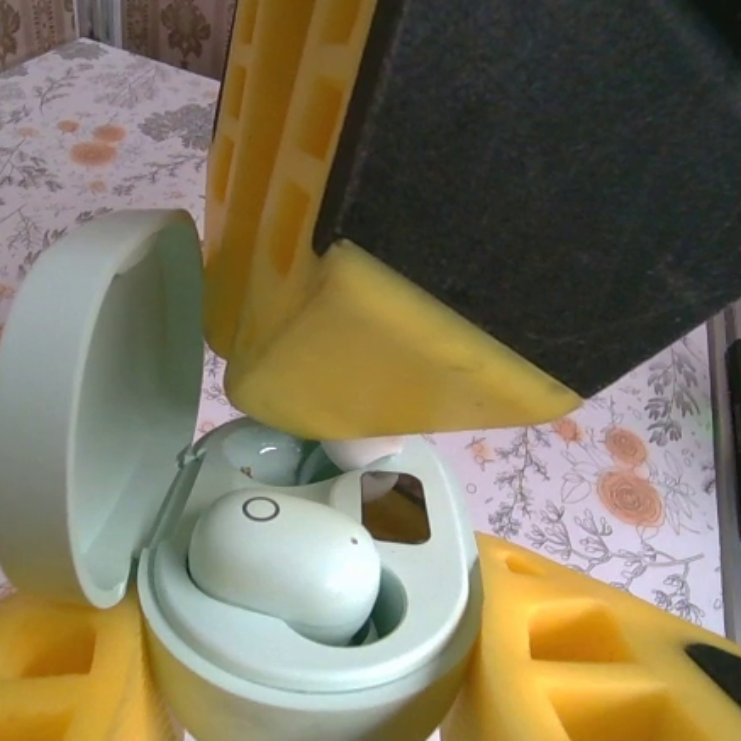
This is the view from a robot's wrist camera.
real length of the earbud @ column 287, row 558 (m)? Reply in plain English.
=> Physically, the earbud @ column 287, row 558 is about 0.020 meters in length.
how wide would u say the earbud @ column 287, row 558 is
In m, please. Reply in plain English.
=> To fit around the earbud @ column 287, row 558, the fingers should spread 0.012 meters.
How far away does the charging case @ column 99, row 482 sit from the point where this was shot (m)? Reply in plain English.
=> Seen from the camera, the charging case @ column 99, row 482 lies at a depth of 0.074 meters.
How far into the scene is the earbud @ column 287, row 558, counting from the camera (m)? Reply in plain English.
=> Judging by eye, the earbud @ column 287, row 558 is 0.065 meters from the camera.
